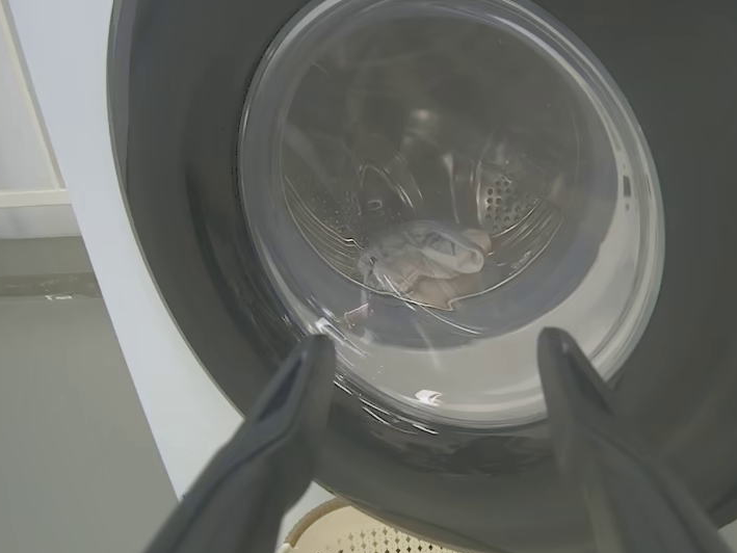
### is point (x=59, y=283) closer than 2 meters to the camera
Yes.

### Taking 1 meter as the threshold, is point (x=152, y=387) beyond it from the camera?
No.

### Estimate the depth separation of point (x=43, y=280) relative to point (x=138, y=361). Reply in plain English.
I'd say 0.714 meters.

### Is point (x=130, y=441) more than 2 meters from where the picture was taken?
No.

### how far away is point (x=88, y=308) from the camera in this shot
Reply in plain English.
It's about 1.171 meters away.

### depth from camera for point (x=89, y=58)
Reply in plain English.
0.369 meters from the camera.

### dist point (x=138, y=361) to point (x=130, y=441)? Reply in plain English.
Looks like 0.390 meters.

